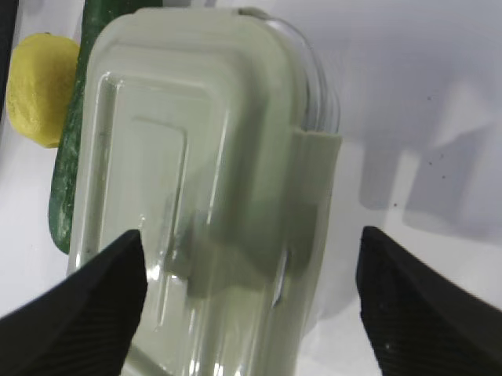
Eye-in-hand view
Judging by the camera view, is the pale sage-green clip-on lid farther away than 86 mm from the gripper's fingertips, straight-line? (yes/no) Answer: No
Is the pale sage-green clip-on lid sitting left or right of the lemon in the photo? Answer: right
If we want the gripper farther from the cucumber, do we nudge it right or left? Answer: right
